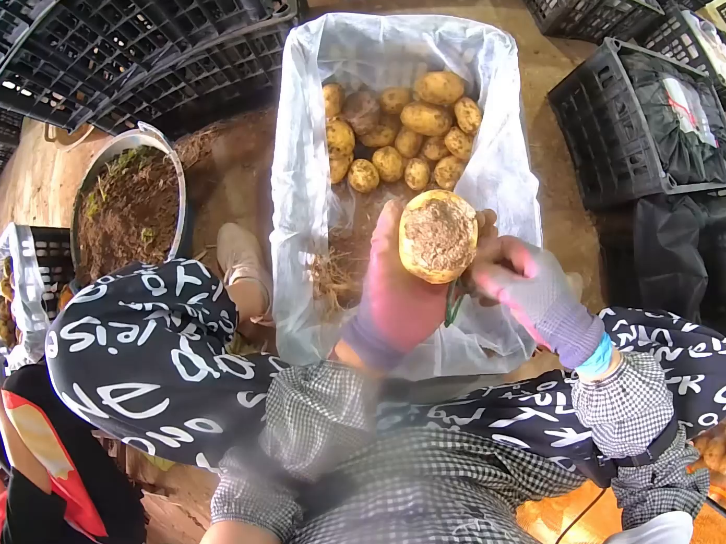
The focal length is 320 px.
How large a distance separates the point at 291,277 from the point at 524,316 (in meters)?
0.272

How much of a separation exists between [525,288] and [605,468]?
0.229 meters

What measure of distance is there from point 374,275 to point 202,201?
62.9 cm

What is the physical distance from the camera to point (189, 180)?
71.4cm

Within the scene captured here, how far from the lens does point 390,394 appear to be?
47.6 cm

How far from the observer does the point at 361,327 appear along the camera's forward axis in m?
0.277

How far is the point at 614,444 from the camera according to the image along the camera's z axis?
0.198m

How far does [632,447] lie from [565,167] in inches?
26.49

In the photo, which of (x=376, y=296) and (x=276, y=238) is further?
(x=276, y=238)

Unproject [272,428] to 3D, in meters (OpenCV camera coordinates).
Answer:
(-0.089, 0.146, 0.272)

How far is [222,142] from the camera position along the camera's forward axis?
2.325ft

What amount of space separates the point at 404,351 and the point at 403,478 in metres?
0.135

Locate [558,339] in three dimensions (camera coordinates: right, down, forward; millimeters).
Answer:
(159, 54, 224)

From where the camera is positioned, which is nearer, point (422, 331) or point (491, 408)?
point (422, 331)

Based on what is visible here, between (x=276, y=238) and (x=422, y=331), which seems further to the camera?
(x=276, y=238)

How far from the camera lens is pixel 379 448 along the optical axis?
0.319 m

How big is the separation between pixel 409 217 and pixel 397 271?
0.161ft

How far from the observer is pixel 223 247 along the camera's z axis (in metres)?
0.638

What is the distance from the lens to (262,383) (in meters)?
0.317

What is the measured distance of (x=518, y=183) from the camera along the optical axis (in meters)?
0.381

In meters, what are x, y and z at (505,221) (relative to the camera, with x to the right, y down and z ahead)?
(0.194, -0.072, 0.410)
